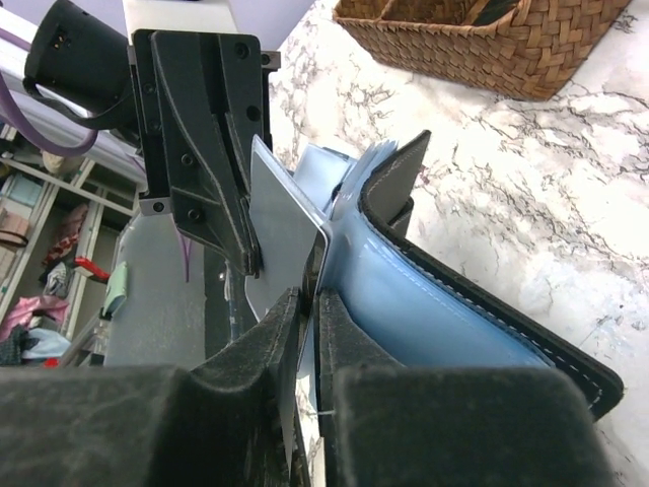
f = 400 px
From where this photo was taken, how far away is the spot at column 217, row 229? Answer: approximately 206 millimeters
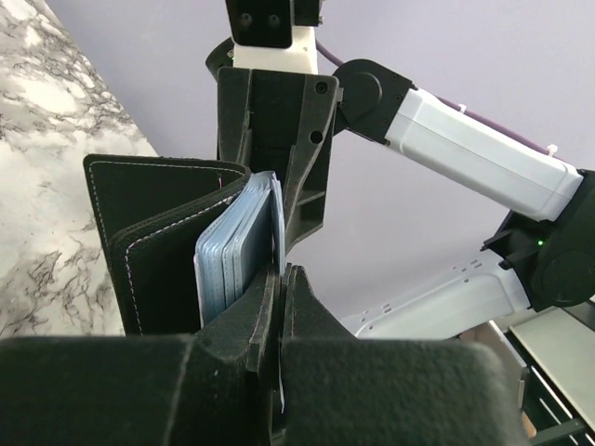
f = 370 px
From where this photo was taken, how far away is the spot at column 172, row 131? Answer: approximately 584 millimeters
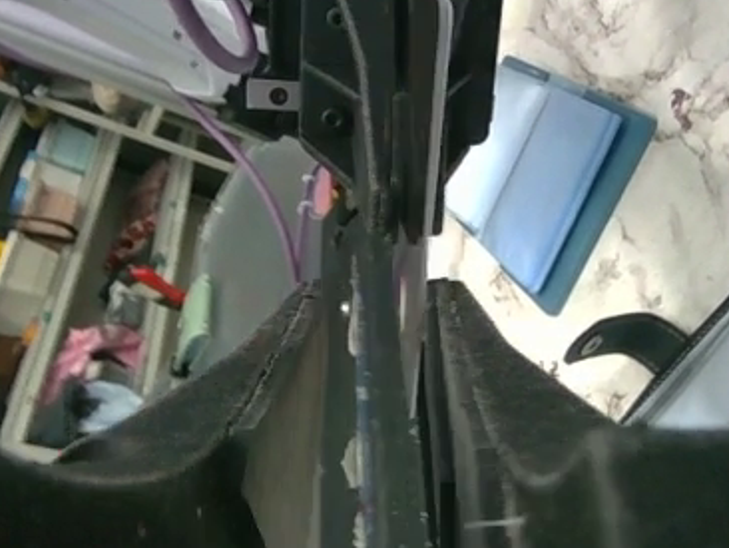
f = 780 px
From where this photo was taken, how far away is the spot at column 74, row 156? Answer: approximately 2779 millimeters
